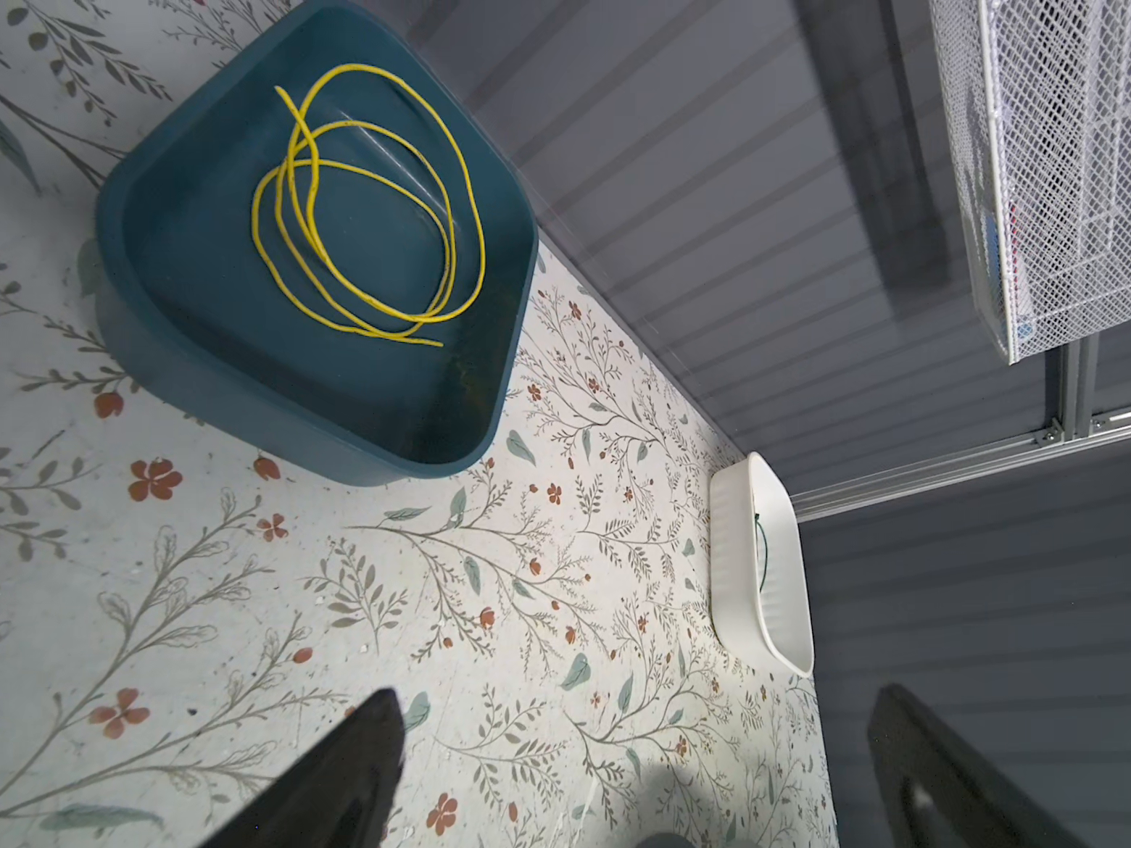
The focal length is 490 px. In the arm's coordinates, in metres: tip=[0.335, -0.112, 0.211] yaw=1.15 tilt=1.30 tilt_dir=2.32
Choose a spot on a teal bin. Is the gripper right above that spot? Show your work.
Teal bin: at (373, 412)
Going straight down, the gripper lands at: (214, 769)
Gap right in the picture: about 0.005 m
Gap up in the picture: about 0.160 m
Picture right, in the arm's axes = (cos(yaw), sin(yaw)) = (cos(1.15), sin(1.15)) = (0.408, 0.913)
Picture up, in the arm's axes = (-sin(yaw), cos(yaw)) = (-0.913, 0.408)
Move = gap right * picture right + gap up * picture up = 0.005 * (0.408, 0.913) + 0.160 * (-0.913, 0.408) = (-0.144, 0.070) m
Goal = tip + move = (0.335, -0.112) + (-0.144, 0.070) = (0.191, -0.042) m
Length of the move = sqrt((-0.144)^2 + 0.070^2) = 0.160 m
Lined up (within 0.02 m)? 0.160 >= 0.02, so no
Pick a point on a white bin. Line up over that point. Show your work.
White bin: at (760, 623)
Going straight down, the gripper lands at: (214, 769)
Gap right in the picture: about 0.407 m
Gap up in the picture: about 0.132 m
Picture right, in the arm's axes = (cos(yaw), sin(yaw)) = (cos(1.15), sin(1.15)) = (0.408, 0.913)
Picture up, in the arm's axes = (-sin(yaw), cos(yaw)) = (-0.913, 0.408)
Move = gap right * picture right + gap up * picture up = 0.407 * (0.408, 0.913) + 0.132 * (-0.913, 0.408) = (0.046, 0.425) m
Goal = tip + move = (0.335, -0.112) + (0.046, 0.425) = (0.381, 0.313) m
Length of the move = sqrt(0.046^2 + 0.425^2) = 0.427 m
Lined up before moving (within 0.02 m)? 0.427 >= 0.02, so no
